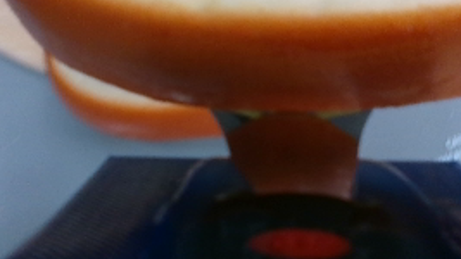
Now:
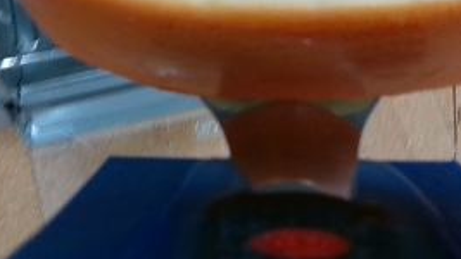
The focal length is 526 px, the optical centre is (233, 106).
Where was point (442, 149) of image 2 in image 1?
out of view
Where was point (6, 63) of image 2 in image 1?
out of view
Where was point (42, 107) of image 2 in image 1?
out of view
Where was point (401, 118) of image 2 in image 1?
out of view
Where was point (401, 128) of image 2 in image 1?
out of view
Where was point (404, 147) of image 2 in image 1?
out of view
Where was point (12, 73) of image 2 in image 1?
out of view
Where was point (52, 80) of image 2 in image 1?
out of view
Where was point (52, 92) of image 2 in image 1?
out of view
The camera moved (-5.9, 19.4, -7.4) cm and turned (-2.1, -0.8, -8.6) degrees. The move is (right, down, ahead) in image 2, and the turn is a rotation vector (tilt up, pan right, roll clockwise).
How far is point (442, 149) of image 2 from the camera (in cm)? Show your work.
Match in image 1: out of view, so can't triangulate
Estimated depth ~ 42.6 cm
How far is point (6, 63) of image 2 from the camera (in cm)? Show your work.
Match in image 1: out of view, so can't triangulate
Estimated depth ~ 30.6 cm
